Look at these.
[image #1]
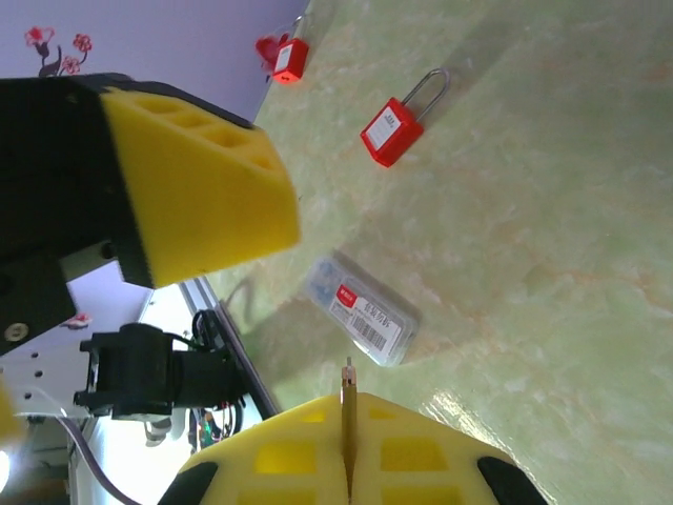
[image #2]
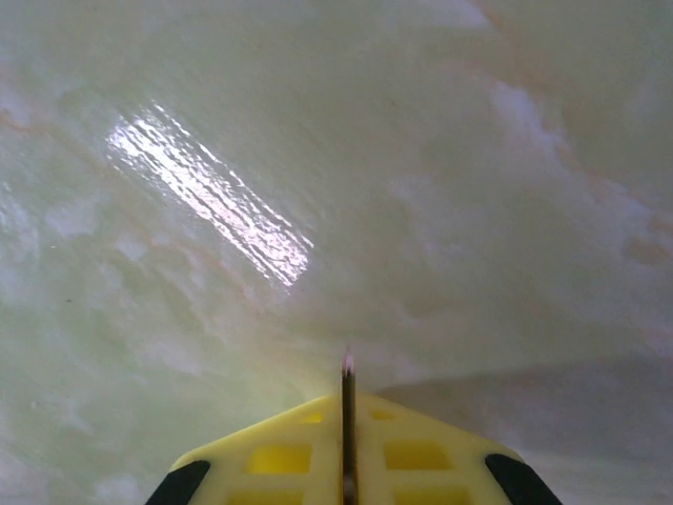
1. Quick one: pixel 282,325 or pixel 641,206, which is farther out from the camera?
Pixel 282,325 is the farther one.
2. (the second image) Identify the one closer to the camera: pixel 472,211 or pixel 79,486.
That would be pixel 472,211.
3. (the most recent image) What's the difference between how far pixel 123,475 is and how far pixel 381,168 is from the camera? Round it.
I'd say 0.05 m.
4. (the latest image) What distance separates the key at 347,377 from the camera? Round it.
Around 0.09 m.
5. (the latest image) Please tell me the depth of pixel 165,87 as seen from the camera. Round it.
Roughly 0.07 m from the viewpoint.
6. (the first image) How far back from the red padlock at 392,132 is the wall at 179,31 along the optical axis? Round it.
0.22 m, approximately.
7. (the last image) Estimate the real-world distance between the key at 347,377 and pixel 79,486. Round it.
Around 0.10 m.
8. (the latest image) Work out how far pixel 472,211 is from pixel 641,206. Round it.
Best guess: 0.03 m.
